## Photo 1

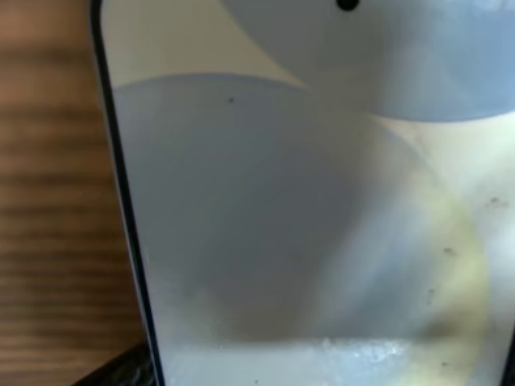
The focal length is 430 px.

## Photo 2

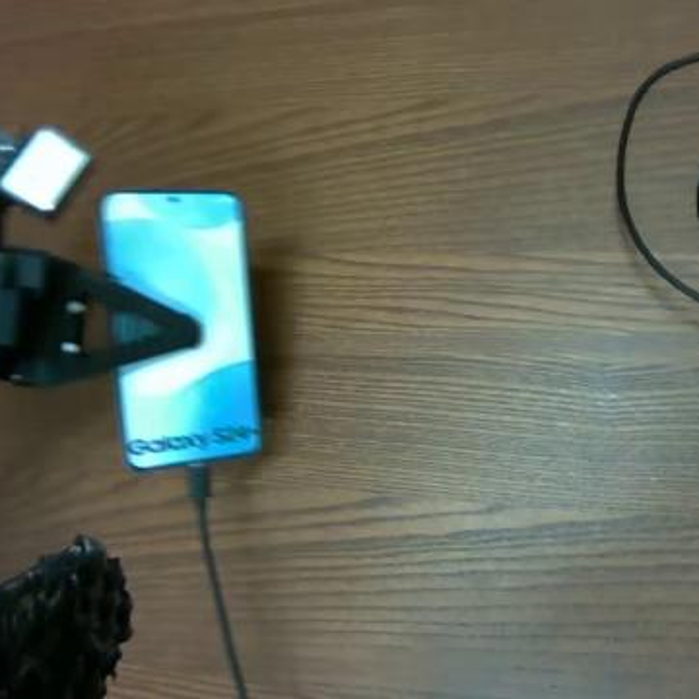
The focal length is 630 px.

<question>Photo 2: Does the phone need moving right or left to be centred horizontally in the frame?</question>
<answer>right</answer>
